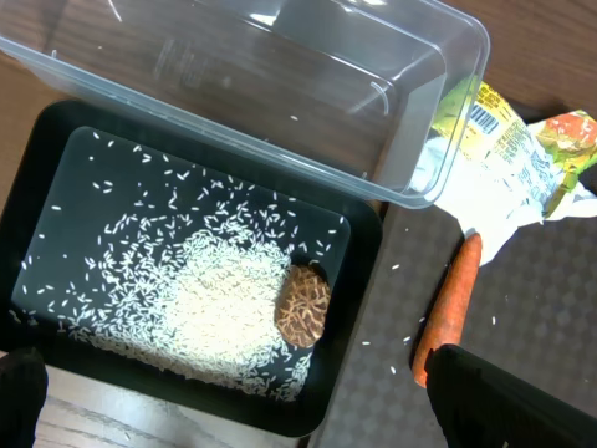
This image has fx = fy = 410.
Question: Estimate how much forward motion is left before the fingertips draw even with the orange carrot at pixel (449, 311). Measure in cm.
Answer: Approximately 19.7 cm.

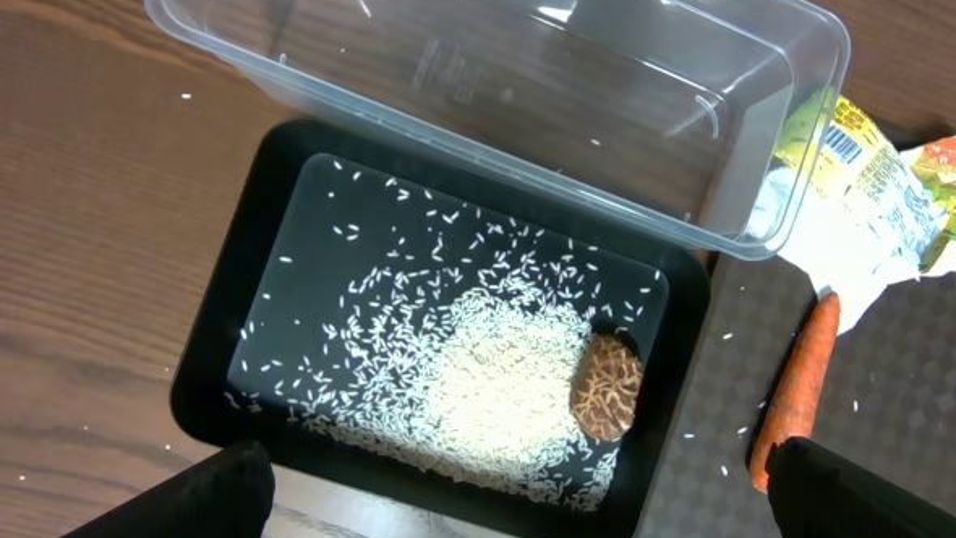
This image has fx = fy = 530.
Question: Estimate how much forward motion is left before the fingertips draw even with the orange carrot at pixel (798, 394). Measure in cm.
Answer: Approximately 19.7 cm.

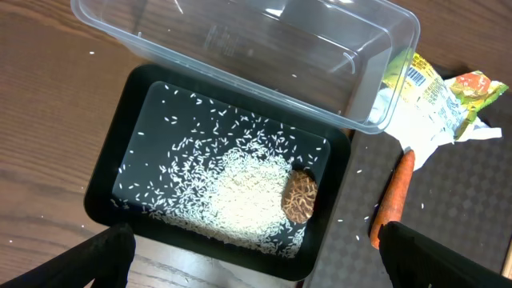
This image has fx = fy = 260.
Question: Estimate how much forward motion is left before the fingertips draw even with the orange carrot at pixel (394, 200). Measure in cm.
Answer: Approximately 19.7 cm.

